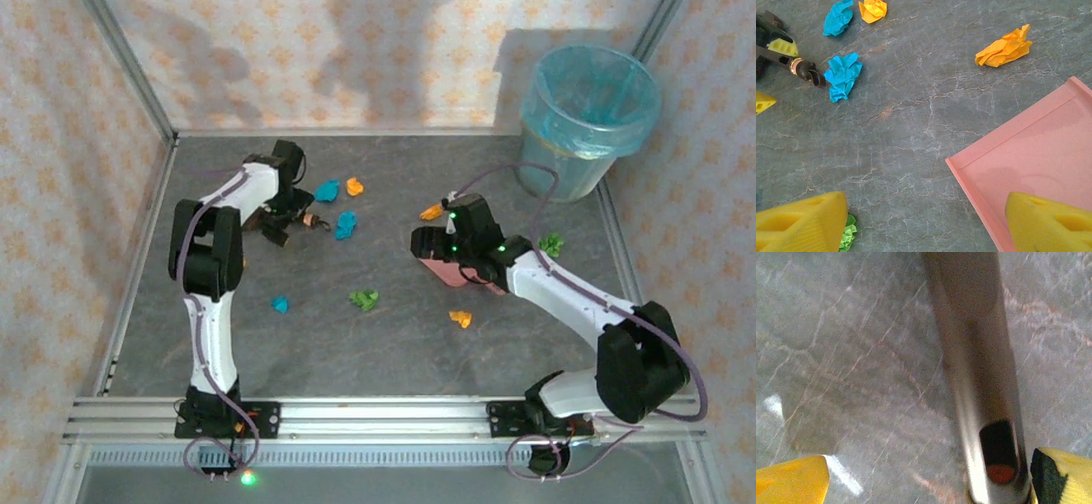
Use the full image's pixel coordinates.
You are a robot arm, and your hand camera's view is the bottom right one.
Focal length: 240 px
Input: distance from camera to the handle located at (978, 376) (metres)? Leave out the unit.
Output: 0.071
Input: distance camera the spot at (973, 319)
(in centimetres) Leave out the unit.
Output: 6.5
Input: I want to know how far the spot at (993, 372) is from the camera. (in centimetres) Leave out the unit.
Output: 7.1
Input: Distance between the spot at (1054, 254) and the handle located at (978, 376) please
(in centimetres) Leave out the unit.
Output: 5.2
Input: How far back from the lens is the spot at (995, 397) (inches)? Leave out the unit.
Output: 2.9
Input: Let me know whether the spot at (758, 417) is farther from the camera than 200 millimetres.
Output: No.
